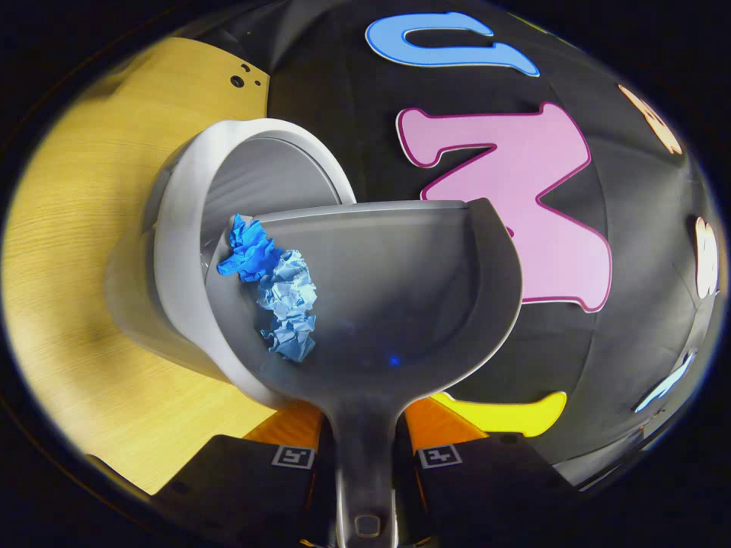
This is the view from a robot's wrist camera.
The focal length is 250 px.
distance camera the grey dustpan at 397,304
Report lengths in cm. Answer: 16.6 centimetres
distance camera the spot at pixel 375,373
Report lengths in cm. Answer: 14.2 centimetres
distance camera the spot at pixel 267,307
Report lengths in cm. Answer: 16.0 centimetres
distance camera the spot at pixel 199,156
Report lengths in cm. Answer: 6.4 centimetres
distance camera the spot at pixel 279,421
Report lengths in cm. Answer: 8.8 centimetres
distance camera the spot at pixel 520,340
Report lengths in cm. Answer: 28.6 centimetres
